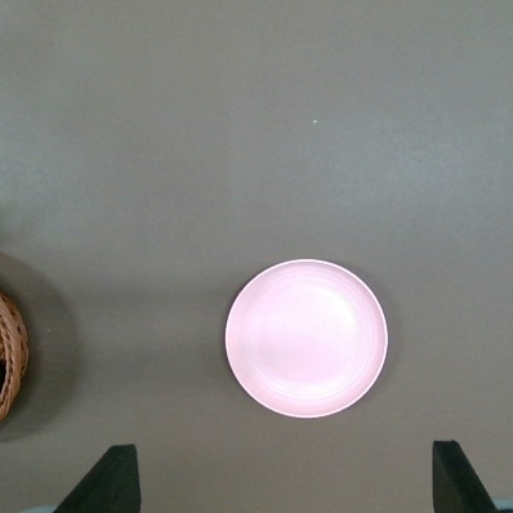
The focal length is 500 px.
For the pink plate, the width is 19.7 centimetres.
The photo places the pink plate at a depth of 62.4 centimetres.
